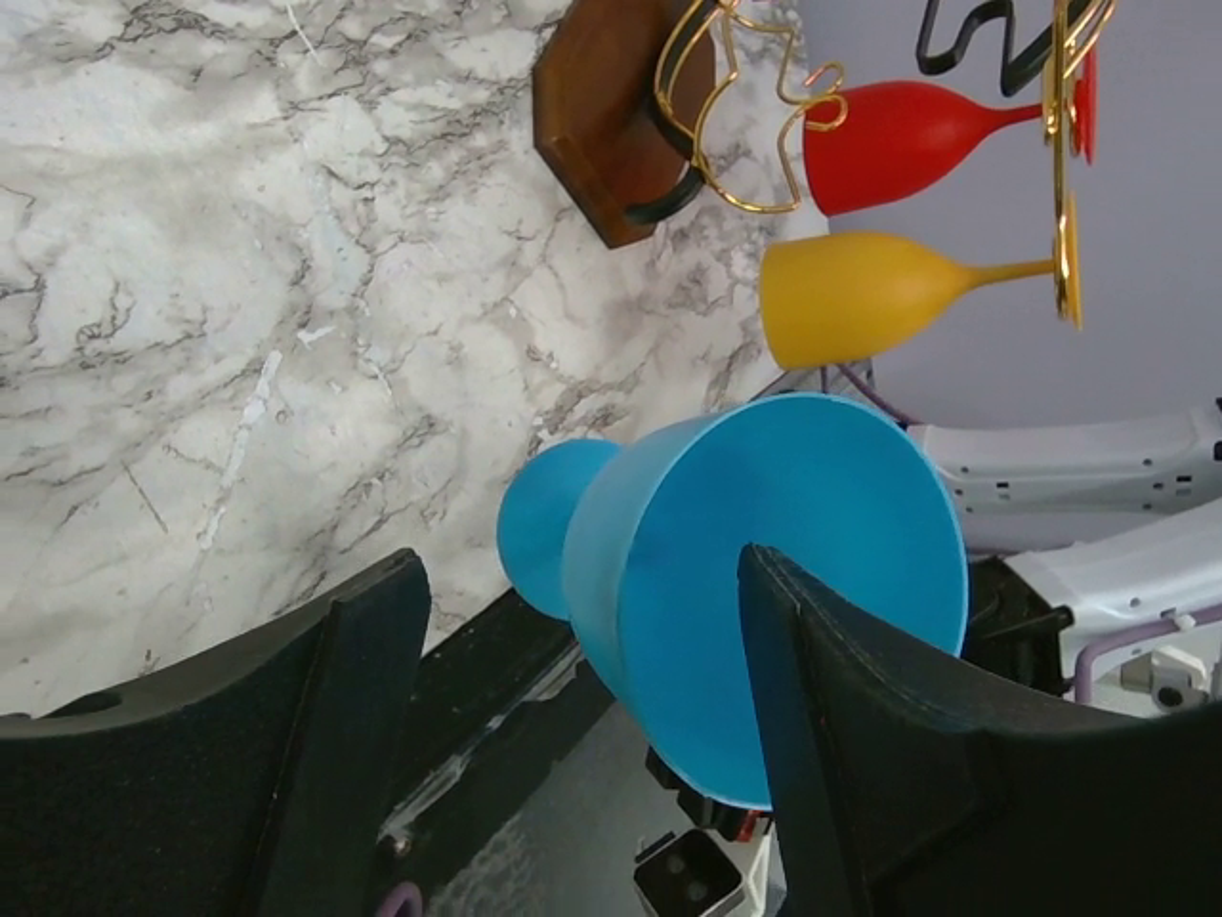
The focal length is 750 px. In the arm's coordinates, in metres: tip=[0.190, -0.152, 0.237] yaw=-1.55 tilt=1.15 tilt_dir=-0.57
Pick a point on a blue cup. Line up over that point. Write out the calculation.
Blue cup: pixel (621, 539)
Where the gripper would land: (581, 561)
Offset right in the image ≈ 0.003 m
Offset up in the image ≈ 0.004 m
Image right, in the arm's axes = (cos(yaw), sin(yaw)) = (cos(-1.55), sin(-1.55)) = (0.021, -1.000)
Image up, in the arm's axes = (-sin(yaw), cos(yaw)) = (1.000, 0.021)
Move = offset right × image right + offset up × image up = 0.003 × (0.021, -1.000) + 0.004 × (1.000, 0.021) = (0.004, -0.003) m
New position = tip + move = (0.190, -0.152) + (0.004, -0.003) = (0.194, -0.155) m
Length of the move = √(0.004² + (-0.003)²) = 0.005 m
Lined up already (within 0.02 m)? 0.005 < 0.02, so yes
